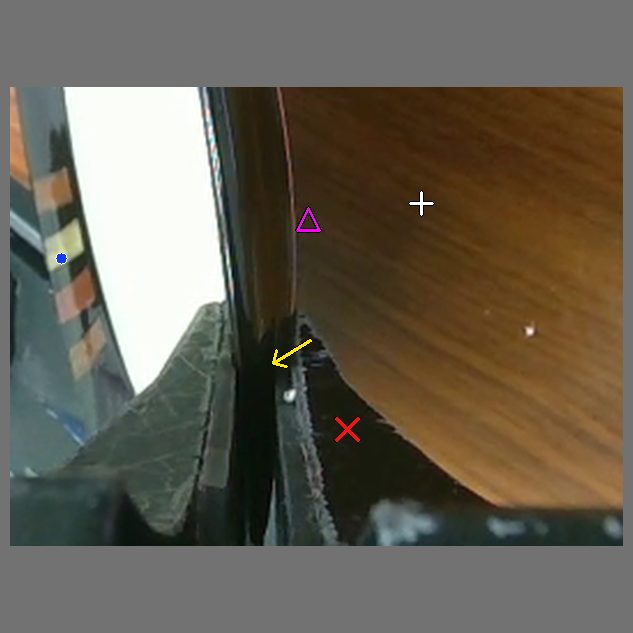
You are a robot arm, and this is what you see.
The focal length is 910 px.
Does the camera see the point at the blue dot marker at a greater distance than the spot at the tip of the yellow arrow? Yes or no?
Yes

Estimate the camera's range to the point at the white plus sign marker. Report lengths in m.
0.248

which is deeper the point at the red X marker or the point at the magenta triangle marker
point at the magenta triangle marker

